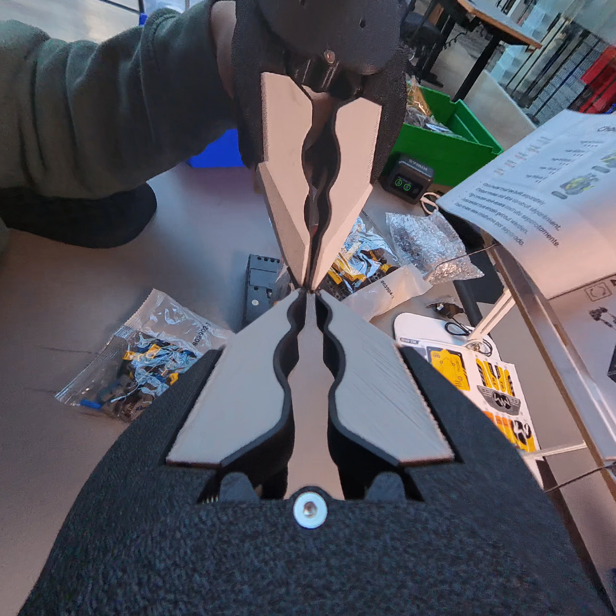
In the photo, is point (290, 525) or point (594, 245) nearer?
point (290, 525)

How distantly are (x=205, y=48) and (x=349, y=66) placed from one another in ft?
0.358

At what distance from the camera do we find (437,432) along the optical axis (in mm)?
68

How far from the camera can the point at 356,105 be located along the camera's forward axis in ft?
0.506

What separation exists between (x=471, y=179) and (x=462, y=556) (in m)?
0.293

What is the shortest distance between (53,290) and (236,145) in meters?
0.306

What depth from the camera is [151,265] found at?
33.8 centimetres

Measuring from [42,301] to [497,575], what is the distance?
370 millimetres

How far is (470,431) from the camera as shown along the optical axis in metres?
0.068

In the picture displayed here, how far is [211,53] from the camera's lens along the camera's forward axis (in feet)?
0.648

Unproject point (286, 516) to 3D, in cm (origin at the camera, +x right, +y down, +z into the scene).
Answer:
(-0.4, 3.6, 4.9)

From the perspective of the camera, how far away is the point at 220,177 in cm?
45.8

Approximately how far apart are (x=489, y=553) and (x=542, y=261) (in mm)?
213

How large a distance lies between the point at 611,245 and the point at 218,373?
0.247m

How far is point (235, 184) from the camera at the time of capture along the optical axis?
1.507 feet

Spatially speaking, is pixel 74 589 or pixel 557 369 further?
pixel 557 369

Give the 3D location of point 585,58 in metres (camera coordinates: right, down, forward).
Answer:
(3.485, -3.113, 3.787)

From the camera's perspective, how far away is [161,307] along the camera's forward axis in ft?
0.980

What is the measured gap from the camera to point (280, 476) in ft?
0.830

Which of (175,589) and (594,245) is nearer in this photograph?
(175,589)

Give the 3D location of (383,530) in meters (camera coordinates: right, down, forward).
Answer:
(0.013, 0.037, 0.047)
